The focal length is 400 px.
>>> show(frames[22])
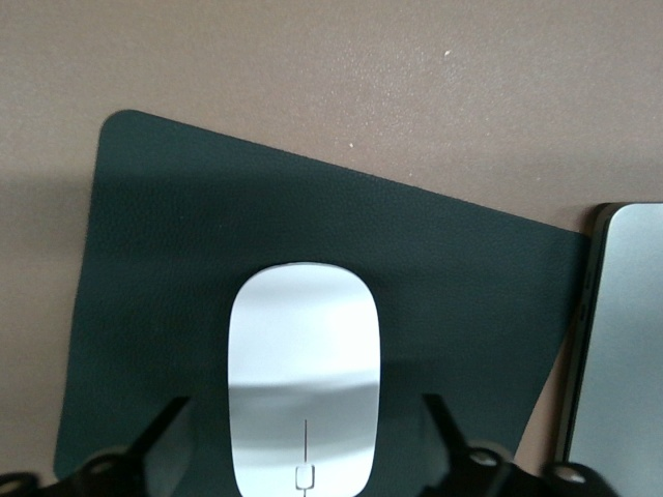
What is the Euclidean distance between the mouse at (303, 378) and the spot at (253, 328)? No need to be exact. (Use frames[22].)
3 cm
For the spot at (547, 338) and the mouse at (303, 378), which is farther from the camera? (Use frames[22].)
The spot at (547, 338)
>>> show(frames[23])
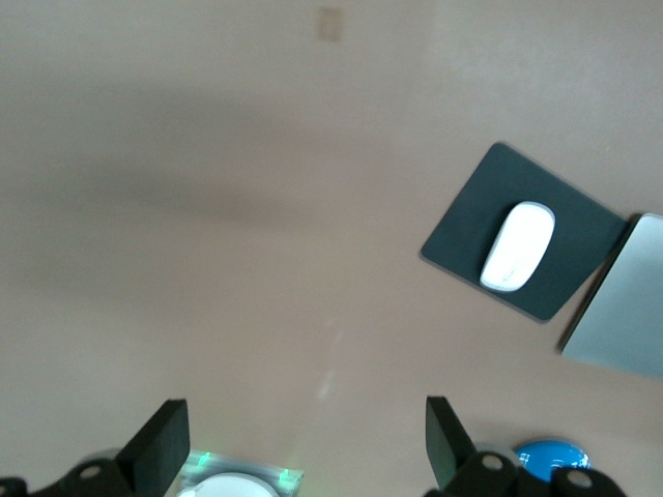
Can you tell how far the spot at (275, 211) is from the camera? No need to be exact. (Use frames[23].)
48 cm
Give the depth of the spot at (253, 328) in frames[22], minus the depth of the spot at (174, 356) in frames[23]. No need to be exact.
-42 cm
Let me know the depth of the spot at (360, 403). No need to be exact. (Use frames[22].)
16 cm
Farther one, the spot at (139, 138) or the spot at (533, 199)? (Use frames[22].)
The spot at (533, 199)
